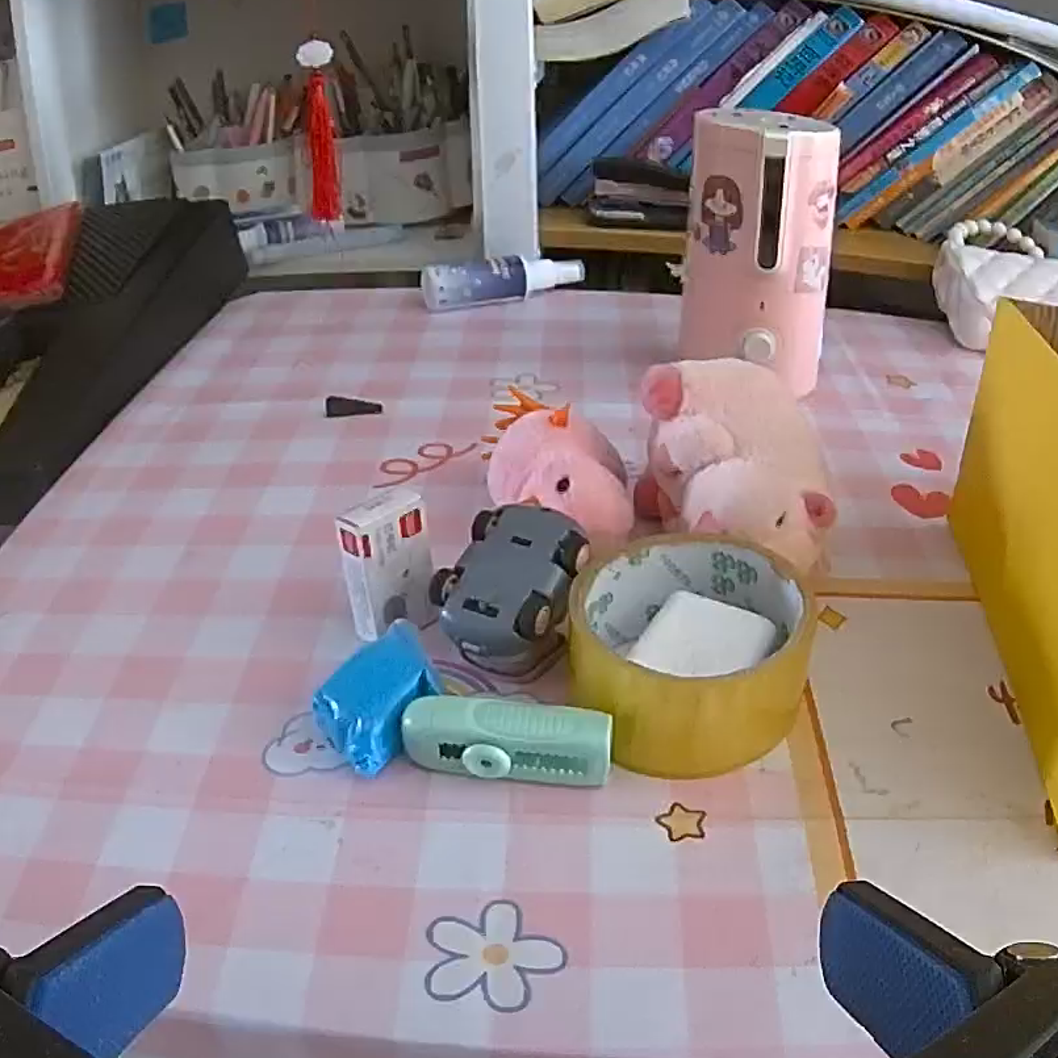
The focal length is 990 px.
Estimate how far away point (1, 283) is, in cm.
61.4
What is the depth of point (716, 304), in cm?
51.3
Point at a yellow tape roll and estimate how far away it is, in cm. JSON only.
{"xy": [688, 657], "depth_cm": 33.1}
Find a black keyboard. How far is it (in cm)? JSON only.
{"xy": [70, 313], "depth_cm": 57.9}
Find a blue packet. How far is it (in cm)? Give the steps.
Position in the image: (372, 699)
Opposite edges: (331, 747), (426, 652)
Size in pixels = √((426 − 331)² + (747 − 652)²) = 134 px
Actual size ≈ 4.6 cm
Depth = focal length × actual size / size in pixels = 990 × 4.6 / 134 = 34.0 cm
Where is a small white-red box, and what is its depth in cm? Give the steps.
Position in the image: (385, 559)
Opposite edges: (340, 571), (431, 555)
Size in pixels = √((431 − 340)² + (571 − 555)²) = 92 px
Actual size ≈ 3.4 cm
Depth = focal length × actual size / size in pixels = 990 × 3.4 / 92 = 36.6 cm
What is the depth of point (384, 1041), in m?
0.249
